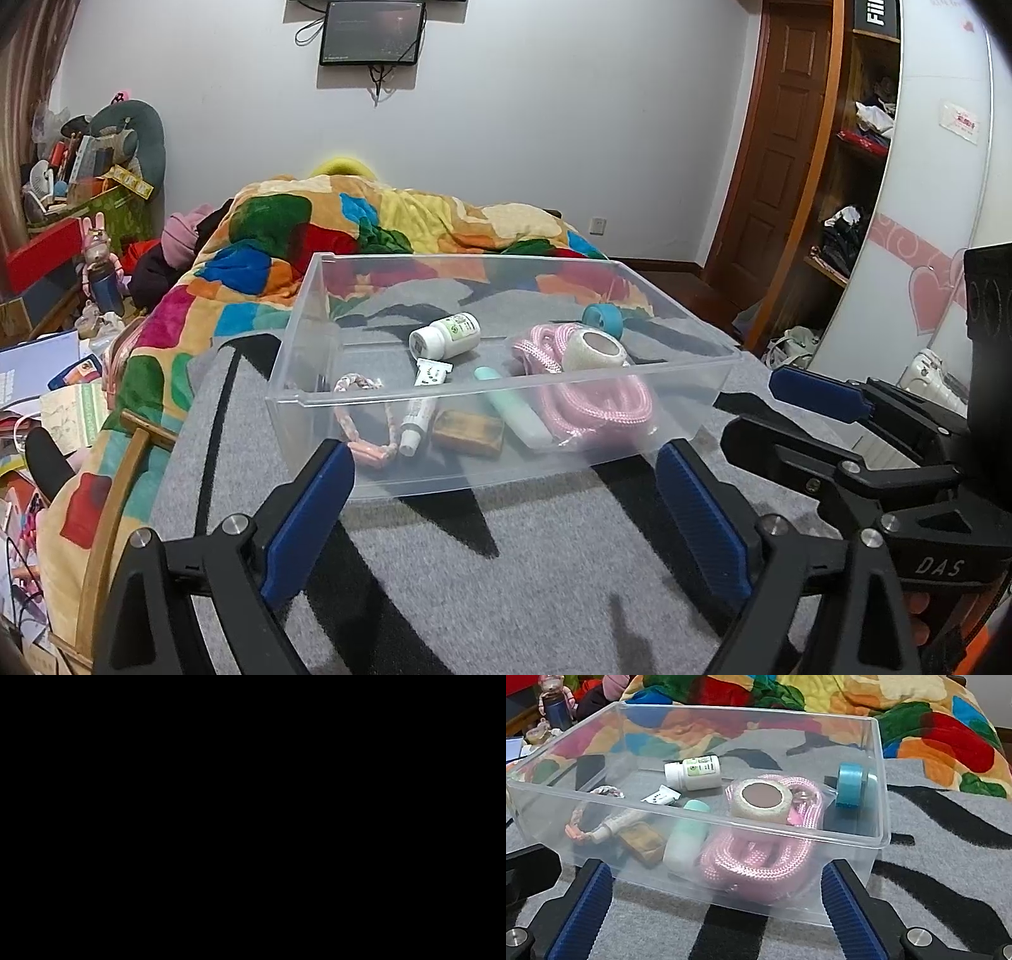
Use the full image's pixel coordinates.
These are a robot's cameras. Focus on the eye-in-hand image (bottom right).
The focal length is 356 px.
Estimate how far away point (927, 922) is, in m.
0.173
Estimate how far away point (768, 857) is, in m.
0.174
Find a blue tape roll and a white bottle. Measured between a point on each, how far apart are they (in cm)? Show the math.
Blue tape roll: pixel (853, 785), depth ≈ 26.2 cm
White bottle: pixel (694, 772), depth ≈ 31.3 cm
Difference across the image ≈ 12.7 cm
Depth difference = 31.3 - 26.2 = 5.1 cm
Total distance = √(difference across the image² + depth difference²) = √(12.7² + 5.1²) = 13.7 cm
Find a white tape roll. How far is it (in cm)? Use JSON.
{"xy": [760, 799], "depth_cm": 22.7}
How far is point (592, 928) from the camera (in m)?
0.088
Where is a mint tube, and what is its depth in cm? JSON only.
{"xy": [685, 841], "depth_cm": 18.8}
